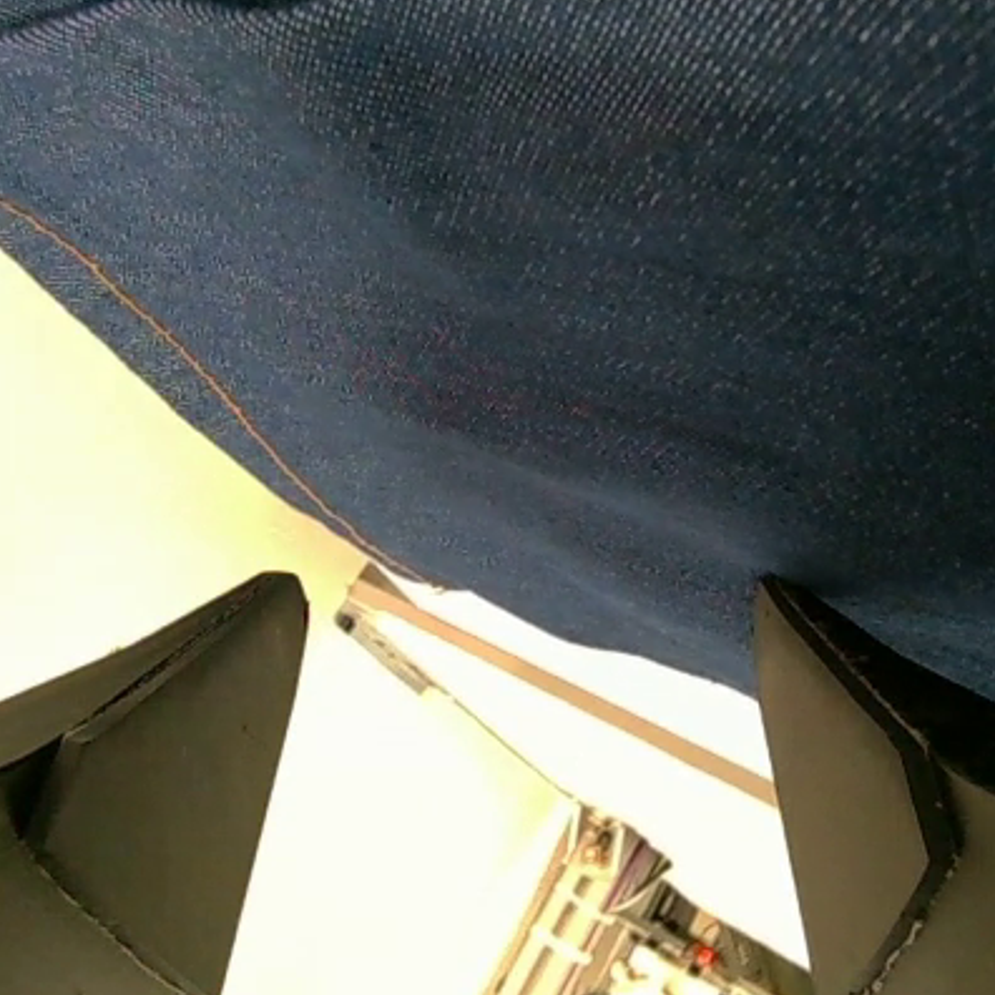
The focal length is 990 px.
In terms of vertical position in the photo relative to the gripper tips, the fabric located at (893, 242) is further up.
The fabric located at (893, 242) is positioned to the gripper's right.
